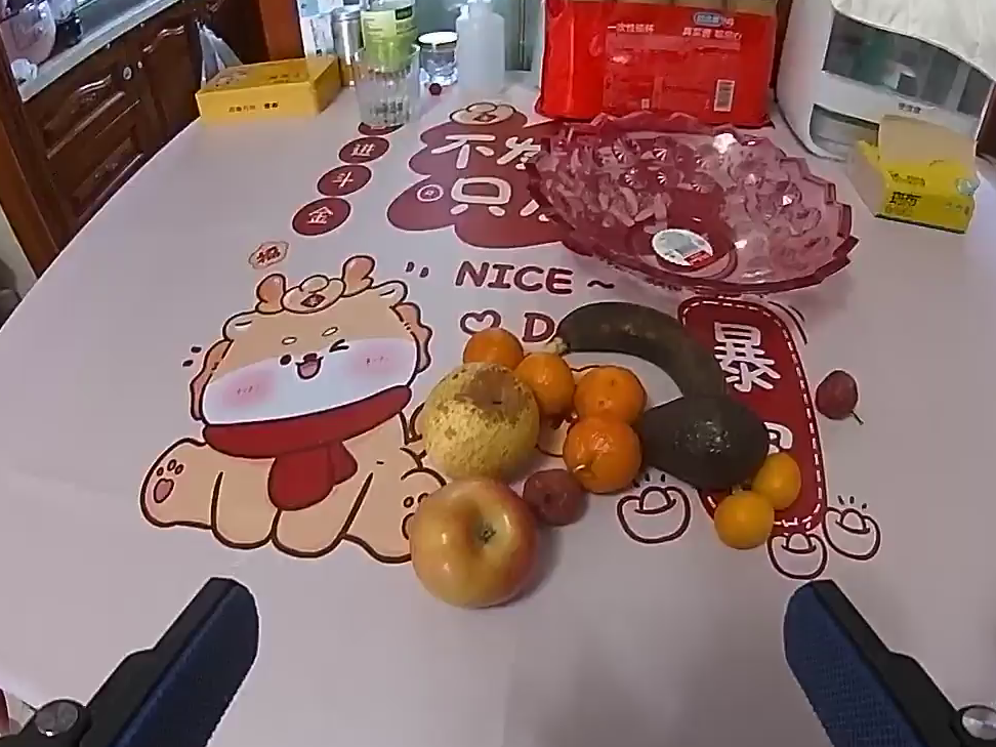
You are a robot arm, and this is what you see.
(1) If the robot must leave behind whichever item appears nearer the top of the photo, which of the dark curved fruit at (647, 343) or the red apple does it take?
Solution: the red apple
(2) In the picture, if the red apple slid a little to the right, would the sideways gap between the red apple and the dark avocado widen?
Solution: no
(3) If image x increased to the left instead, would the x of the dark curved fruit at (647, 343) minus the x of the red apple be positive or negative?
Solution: negative
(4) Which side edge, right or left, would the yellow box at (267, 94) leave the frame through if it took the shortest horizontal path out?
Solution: left
